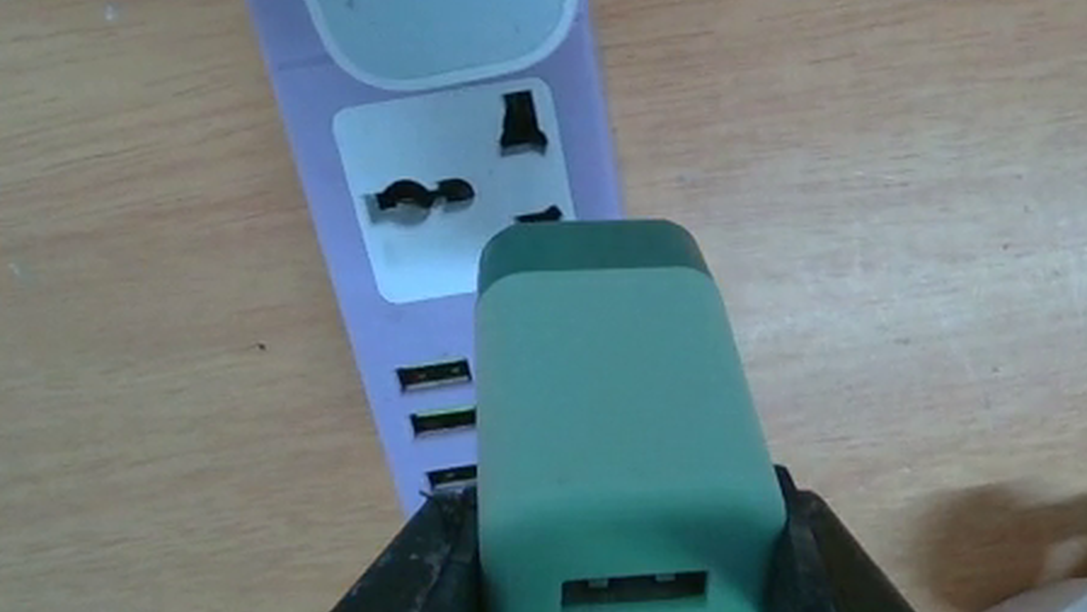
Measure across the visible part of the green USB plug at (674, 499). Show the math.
Actual size ≈ 2.4 cm
Edge pixels: (481, 505), (781, 496)
Apparent size = √((781 - 481)² + (505 - 496)²) = 300 px
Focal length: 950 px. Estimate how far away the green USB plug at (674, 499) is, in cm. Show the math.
Distance from the camera = focal length × actual size / apparent size = 950 × 2.4 / 300 = 7.6 cm
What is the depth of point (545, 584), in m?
0.070
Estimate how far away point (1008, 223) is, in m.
0.189
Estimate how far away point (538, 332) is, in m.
0.091
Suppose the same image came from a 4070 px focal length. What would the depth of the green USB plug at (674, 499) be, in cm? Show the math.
Distance from the camera = focal length × actual size / apparent size = 4070 × 2.4 / 300 = 32.6 cm
